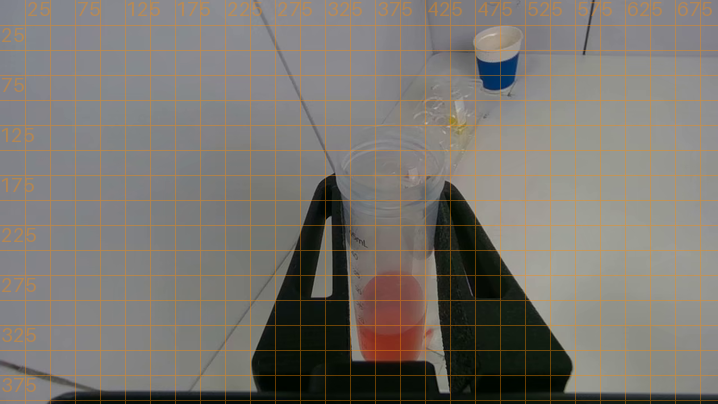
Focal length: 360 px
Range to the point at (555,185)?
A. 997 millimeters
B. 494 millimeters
B
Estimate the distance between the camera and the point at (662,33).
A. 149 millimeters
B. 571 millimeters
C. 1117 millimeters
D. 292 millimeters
B
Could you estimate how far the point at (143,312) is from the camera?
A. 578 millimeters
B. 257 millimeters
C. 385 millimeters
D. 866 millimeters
C
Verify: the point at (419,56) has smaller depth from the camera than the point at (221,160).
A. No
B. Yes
A
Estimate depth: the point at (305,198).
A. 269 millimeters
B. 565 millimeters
B
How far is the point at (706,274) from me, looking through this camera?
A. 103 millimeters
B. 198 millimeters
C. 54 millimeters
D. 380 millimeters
D
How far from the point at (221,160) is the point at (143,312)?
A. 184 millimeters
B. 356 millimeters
A
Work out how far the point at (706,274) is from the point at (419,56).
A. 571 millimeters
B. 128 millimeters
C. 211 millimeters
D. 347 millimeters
A
